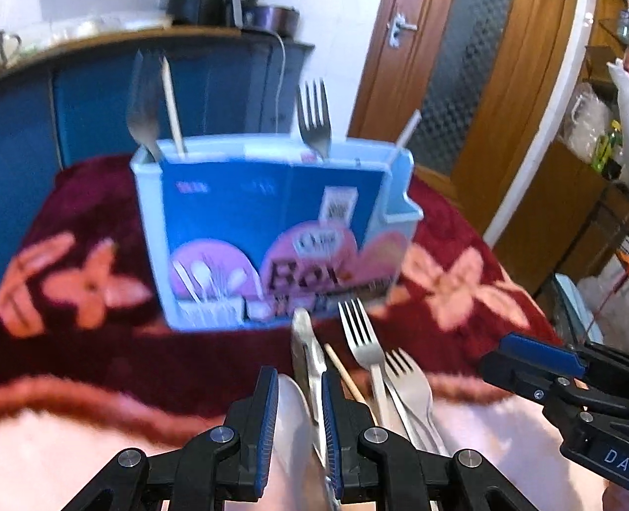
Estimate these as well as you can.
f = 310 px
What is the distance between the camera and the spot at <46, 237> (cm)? 22.7 centimetres
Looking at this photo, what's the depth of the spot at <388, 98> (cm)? 128.1 centimetres
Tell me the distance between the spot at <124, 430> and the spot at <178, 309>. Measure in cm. 8.6 centimetres
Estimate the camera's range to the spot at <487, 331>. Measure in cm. 25.1 centimetres
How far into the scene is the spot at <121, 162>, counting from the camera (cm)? 36.4 centimetres
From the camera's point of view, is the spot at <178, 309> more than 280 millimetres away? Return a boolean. False
